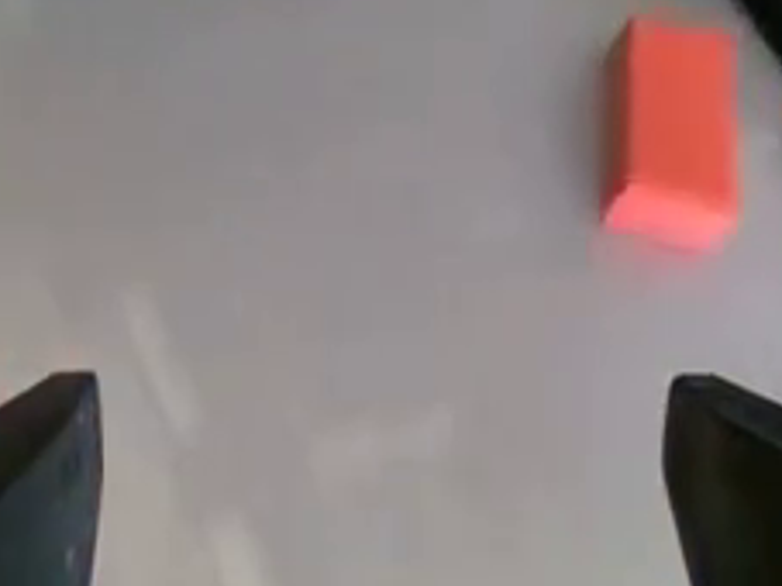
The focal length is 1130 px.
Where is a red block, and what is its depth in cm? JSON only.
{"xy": [670, 184], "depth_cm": 27.9}
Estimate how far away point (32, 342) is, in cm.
25.2
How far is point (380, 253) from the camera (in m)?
0.28
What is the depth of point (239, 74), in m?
0.30
